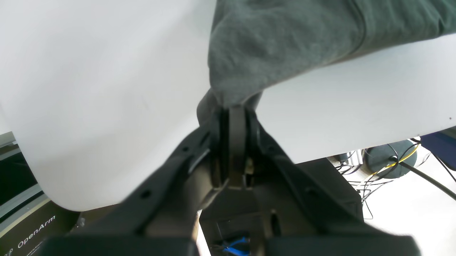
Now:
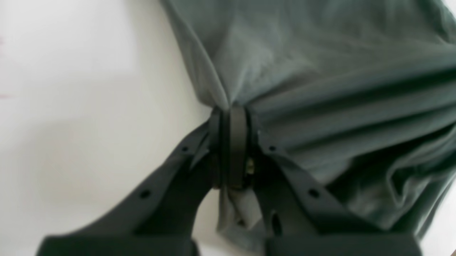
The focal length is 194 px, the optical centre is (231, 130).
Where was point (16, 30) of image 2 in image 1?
out of view
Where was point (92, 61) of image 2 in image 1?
out of view
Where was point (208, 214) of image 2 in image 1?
out of view
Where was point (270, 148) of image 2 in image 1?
on the gripper
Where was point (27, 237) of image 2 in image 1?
out of view
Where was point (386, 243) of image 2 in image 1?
on the gripper
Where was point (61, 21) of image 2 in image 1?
out of view
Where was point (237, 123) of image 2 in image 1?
moved
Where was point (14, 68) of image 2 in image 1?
out of view
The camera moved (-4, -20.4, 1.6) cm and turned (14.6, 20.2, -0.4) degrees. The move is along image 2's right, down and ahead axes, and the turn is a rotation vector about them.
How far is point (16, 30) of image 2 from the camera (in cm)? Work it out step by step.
Same point in image 1: out of view, so can't triangulate
Depth by eye ≈ 14.0 cm
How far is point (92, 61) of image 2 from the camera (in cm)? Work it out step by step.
Same point in image 1: out of view, so can't triangulate
Depth by eye ≈ 15.2 cm
